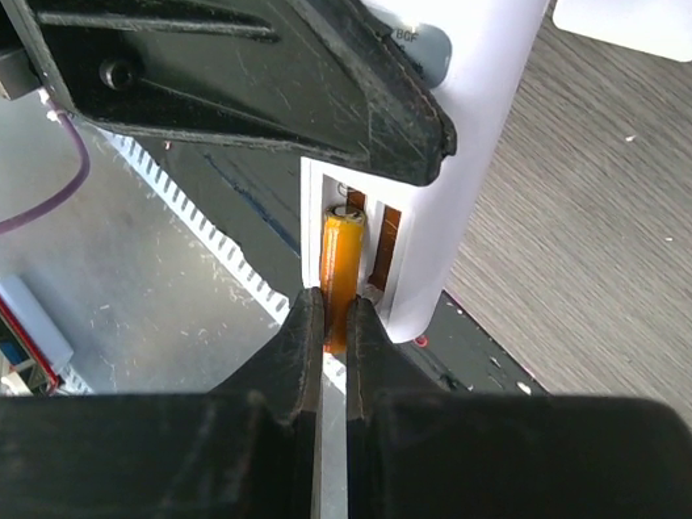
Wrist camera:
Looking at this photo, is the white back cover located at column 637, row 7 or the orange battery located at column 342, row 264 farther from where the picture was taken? That's the white back cover.
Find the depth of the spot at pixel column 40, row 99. Roughly 45.2 cm.
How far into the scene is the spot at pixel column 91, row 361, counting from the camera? The depth is 59.2 cm.
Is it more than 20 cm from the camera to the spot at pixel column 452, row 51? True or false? False
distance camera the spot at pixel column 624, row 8 The camera is 20.1 cm from the spot at pixel column 624, row 8.
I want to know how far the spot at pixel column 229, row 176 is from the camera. Its depth is about 36.1 cm.
